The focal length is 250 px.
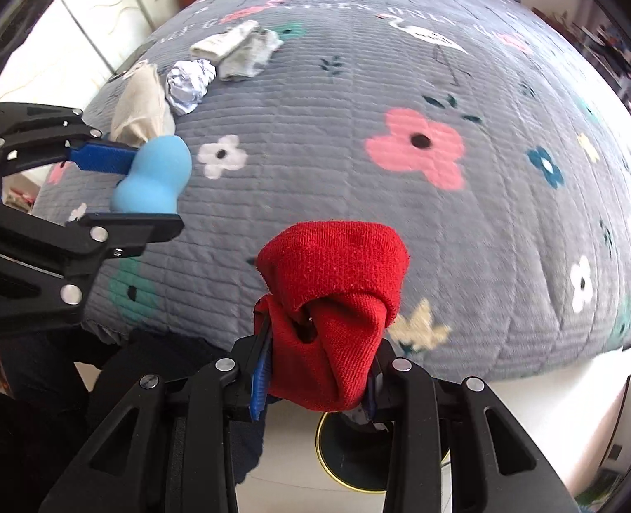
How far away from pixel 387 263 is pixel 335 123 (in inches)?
6.77

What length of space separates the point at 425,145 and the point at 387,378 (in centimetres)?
19.7

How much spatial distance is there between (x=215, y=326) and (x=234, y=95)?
24.2 cm

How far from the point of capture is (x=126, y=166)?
0.11 meters

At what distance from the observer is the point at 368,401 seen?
0.07 metres

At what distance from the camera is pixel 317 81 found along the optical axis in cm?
22.6

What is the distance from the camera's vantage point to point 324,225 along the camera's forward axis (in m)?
0.10

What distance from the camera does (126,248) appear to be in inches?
3.39

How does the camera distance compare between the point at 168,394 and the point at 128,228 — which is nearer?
the point at 168,394

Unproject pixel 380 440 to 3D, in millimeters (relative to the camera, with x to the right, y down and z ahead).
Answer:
(162, 454, 491)

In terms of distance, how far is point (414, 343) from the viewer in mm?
169

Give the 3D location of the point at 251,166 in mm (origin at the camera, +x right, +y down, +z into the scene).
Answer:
(-55, -78, 204)

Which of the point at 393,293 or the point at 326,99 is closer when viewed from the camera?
the point at 393,293

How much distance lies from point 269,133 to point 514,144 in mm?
255

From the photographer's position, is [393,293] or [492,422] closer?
[492,422]

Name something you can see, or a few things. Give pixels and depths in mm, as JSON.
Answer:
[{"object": "yellow-rimmed bin", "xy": [350, 459], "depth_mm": 391}, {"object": "red cloth", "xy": [334, 315], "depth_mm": 80}]

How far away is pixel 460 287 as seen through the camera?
0.541 feet

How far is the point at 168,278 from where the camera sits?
19.2 cm
